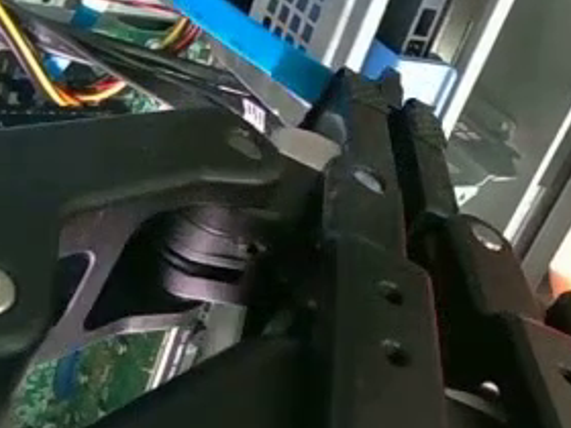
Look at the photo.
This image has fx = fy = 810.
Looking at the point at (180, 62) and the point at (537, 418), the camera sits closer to the point at (537, 418).
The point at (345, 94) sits 5.8 in from the camera.
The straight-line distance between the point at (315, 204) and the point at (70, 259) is 1.5 in.
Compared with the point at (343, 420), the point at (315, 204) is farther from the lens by 1.9 in.
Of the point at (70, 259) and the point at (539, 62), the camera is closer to the point at (70, 259).
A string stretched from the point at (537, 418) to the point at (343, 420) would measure 1.0 in.
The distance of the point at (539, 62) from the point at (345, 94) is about 6.1 in.
